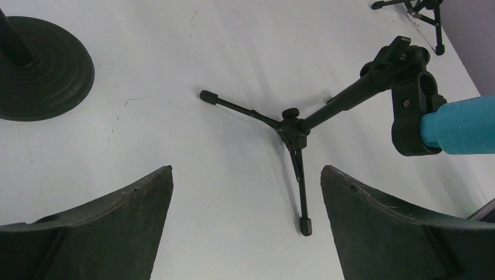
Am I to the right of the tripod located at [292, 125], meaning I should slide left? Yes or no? No.
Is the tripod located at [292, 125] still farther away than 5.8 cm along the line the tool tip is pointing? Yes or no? Yes.
